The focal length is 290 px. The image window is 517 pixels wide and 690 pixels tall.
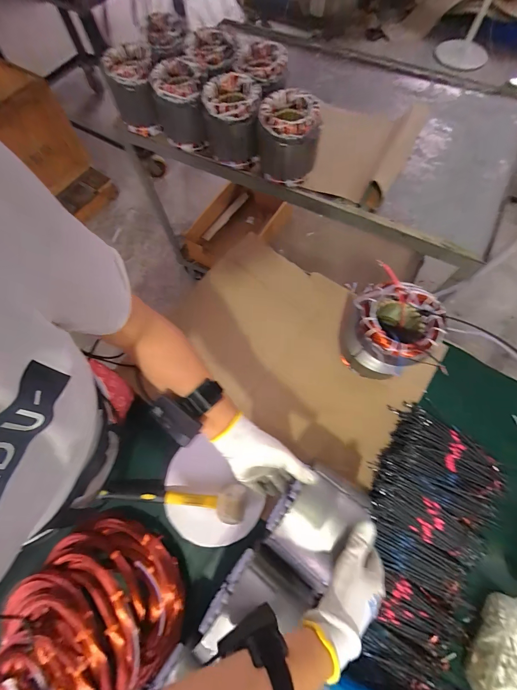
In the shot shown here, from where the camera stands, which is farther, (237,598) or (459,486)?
(459,486)

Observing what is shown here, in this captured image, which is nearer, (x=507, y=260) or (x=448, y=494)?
(x=448, y=494)

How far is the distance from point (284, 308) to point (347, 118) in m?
0.594

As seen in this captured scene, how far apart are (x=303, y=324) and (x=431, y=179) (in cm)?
62.3

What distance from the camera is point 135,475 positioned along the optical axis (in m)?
0.577

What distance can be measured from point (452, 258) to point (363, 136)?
453 millimetres

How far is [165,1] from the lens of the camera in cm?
161.5

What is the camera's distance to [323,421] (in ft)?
2.051

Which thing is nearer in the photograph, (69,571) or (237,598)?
(237,598)

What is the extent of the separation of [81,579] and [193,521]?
191 millimetres

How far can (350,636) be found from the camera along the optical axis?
0.296 meters

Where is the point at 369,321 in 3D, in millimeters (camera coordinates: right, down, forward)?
(189, -40, 489)

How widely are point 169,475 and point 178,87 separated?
2.915 feet

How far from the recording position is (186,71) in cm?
74.6

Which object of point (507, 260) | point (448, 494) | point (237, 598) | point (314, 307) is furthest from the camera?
point (507, 260)

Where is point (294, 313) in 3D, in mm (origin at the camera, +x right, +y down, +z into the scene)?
(88, -77, 691)

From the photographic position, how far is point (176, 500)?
531 mm

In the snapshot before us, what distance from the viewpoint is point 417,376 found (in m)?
0.606

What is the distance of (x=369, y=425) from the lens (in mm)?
603

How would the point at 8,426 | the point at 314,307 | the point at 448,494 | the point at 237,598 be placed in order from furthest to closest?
the point at 314,307, the point at 448,494, the point at 237,598, the point at 8,426

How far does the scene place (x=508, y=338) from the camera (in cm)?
144.0

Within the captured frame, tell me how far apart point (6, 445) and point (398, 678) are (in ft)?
2.054

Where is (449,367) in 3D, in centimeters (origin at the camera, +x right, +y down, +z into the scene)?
(44.2, 5.1, 66.2)
